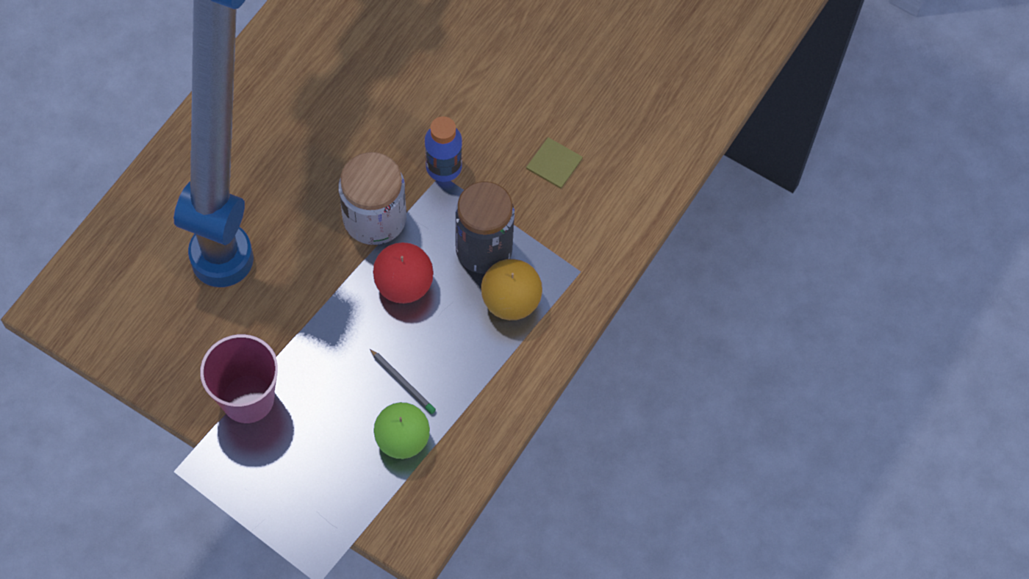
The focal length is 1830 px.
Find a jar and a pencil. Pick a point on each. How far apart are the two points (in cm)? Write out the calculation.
Jar: pixel (483, 226), depth ≈ 208.5 cm
Pencil: pixel (403, 382), depth ≈ 212.1 cm
Difference across the image ≈ 20.3 cm
Depth difference = 212.1 - 208.5 = 3.6 cm
Total distance = √(difference across the image² + depth difference²) = √(20.3² + 3.6²) = 20.6 cm
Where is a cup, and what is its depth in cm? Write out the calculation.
Position in the image: (241, 377)
Opposite edges: (215, 343), (271, 407)
Apparent size = √((271 - 215)² + (407 - 343)²) = 85 px
Actual size ≈ 9.6 cm
Distance from the camera = focal length × actual size / apparent size = 1830 × 9.6 / 85 = 206.7 cm
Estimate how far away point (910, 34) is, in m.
3.299
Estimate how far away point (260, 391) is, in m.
2.117
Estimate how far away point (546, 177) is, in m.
2.243
